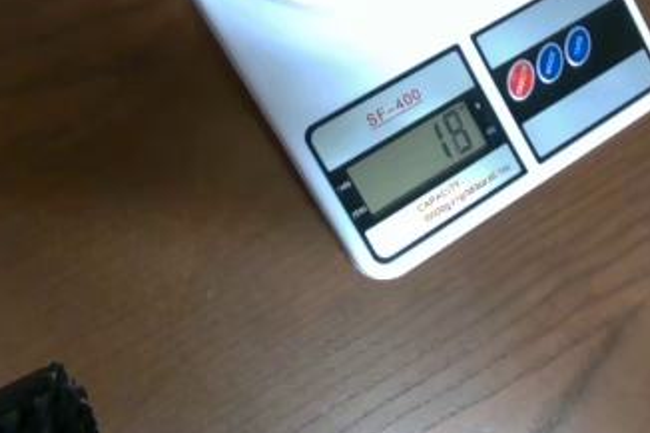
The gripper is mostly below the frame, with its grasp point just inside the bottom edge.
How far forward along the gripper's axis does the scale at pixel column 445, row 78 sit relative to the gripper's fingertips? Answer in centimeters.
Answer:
Roughly 16.0 centimeters
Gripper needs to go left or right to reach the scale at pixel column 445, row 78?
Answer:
Right
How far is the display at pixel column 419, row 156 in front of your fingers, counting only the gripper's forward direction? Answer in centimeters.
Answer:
Roughly 14.4 centimeters
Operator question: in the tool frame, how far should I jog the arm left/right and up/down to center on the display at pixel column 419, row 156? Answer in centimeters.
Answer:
0.6 centimeters to the right, then 2.1 centimeters down
